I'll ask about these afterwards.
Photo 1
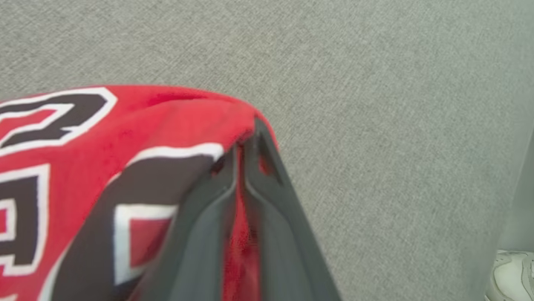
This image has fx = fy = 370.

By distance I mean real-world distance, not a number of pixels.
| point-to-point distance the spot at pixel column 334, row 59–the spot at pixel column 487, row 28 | 0.169 metres |
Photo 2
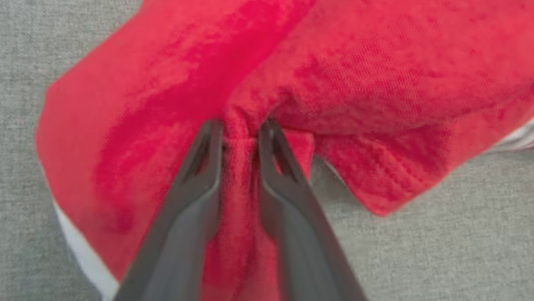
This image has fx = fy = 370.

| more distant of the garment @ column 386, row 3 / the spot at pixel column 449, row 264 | The spot at pixel column 449, row 264 |
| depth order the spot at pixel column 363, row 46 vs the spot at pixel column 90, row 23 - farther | The spot at pixel column 90, row 23 |
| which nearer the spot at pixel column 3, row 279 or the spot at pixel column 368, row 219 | The spot at pixel column 3, row 279 |
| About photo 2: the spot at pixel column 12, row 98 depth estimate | 0.111 metres |
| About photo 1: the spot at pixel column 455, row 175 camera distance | 0.254 metres |
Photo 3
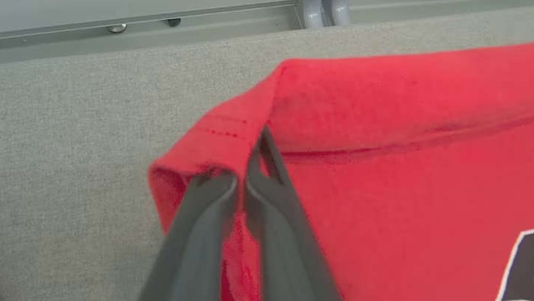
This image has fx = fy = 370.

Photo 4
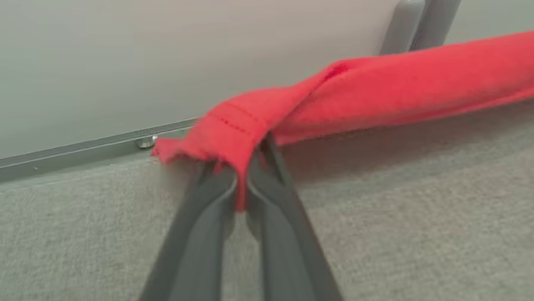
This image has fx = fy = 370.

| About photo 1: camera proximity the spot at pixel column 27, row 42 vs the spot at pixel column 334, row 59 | The spot at pixel column 27, row 42 |
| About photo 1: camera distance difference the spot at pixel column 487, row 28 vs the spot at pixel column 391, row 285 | 0.103 metres |
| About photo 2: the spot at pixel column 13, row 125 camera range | 0.111 metres |
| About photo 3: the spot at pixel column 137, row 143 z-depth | 0.299 metres |
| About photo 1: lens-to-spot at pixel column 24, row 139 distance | 0.125 metres |
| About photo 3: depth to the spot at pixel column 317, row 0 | 0.681 metres |
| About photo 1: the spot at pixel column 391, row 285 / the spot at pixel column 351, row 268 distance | 0.028 metres |
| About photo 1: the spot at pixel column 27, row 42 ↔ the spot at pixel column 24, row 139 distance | 0.073 metres |
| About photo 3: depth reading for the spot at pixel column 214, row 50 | 0.351 metres |
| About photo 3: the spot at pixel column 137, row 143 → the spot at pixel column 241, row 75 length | 0.119 metres |
